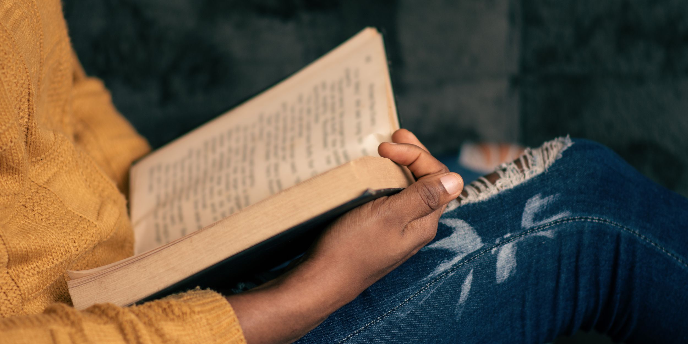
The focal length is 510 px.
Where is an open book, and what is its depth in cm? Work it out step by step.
Pixel: (257, 177)
Opposite edges: (76, 303), (389, 86)
Size in pixels = √((389 - 76)² + (303 - 86)²) = 381 px
Real size ≈ 23.5 cm
Depth = focal length × real size / size in pixels = 510 × 23.5 / 381 = 31.5 cm
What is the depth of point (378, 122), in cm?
29.1
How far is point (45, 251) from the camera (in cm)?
25.7
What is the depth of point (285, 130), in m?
0.333
